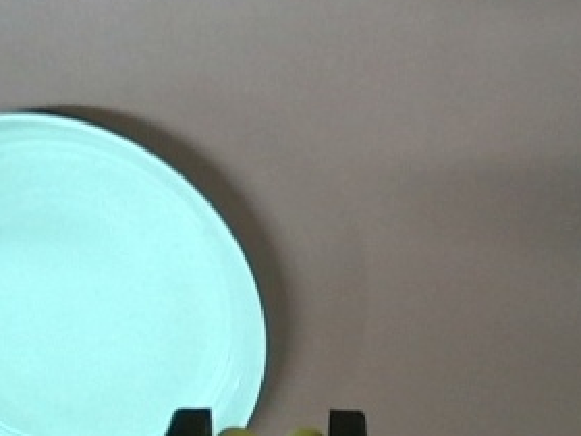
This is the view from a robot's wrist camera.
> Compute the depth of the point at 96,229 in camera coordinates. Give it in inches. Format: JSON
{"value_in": 14.6}
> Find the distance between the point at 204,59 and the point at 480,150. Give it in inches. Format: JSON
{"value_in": 4.9}
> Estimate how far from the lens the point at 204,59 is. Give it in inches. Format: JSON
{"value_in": 13.5}
